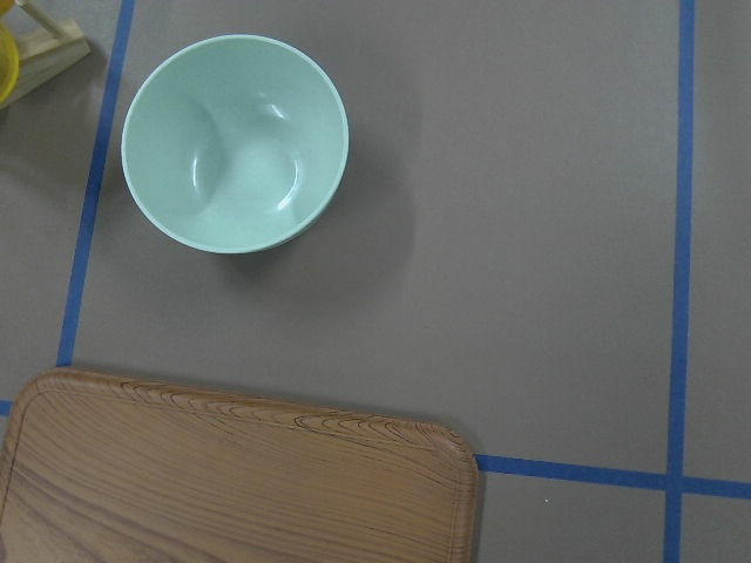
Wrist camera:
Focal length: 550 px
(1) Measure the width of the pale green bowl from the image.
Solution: Around 13.5 cm.
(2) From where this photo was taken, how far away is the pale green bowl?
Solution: Around 37.2 cm.
